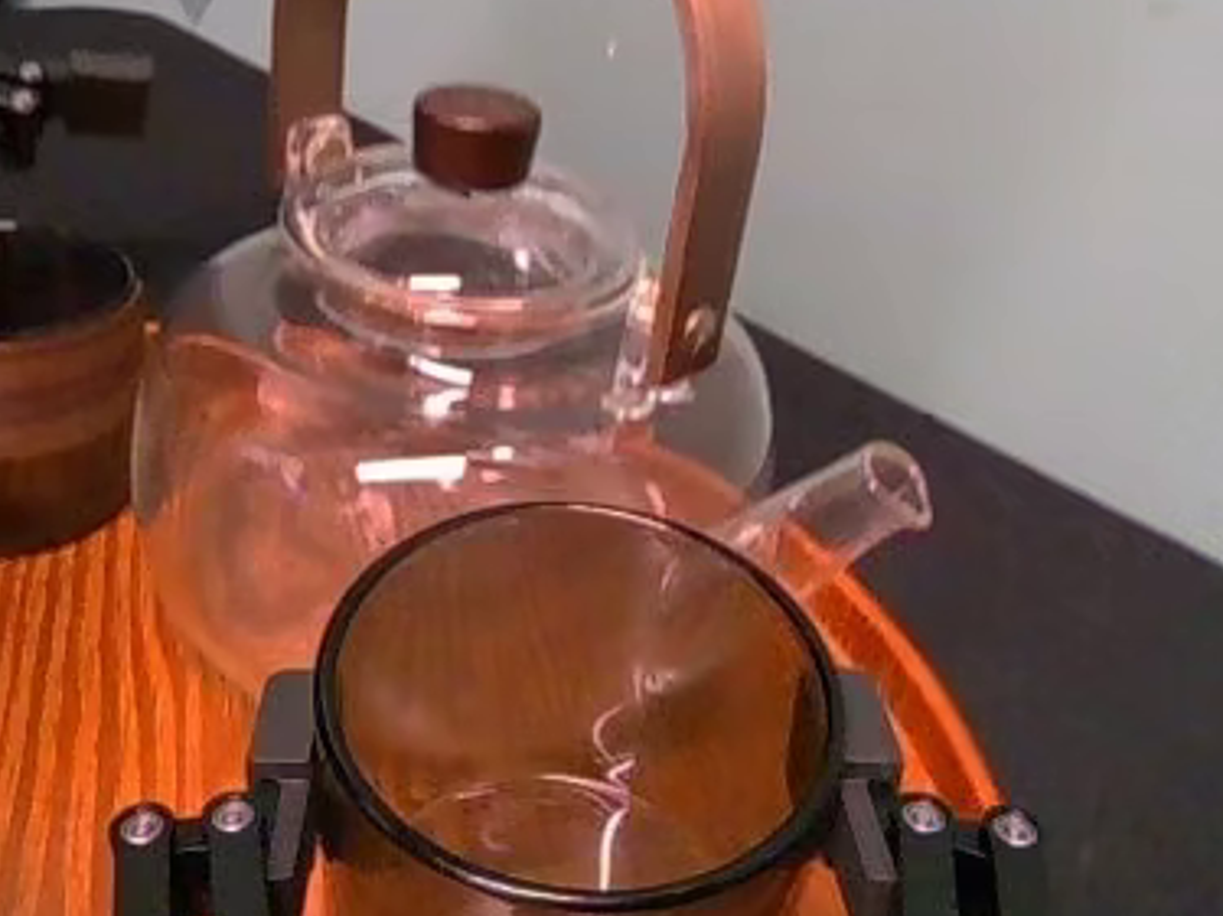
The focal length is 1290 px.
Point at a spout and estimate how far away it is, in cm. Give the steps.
Position in the image: (865, 497)
Opposite edges: (805, 476), (852, 562)
Size in pixels = √((852 - 805)² + (562 - 476)²) = 98 px
True size ≈ 1.7 cm
Distance = focal length · true size / size in pixels = 1290 · 1.7 / 98 = 22.4 cm
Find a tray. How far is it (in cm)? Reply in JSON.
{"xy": [11, 699], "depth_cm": 26.9}
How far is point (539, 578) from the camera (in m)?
0.191
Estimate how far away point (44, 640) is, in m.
0.285
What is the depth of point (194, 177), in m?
0.565
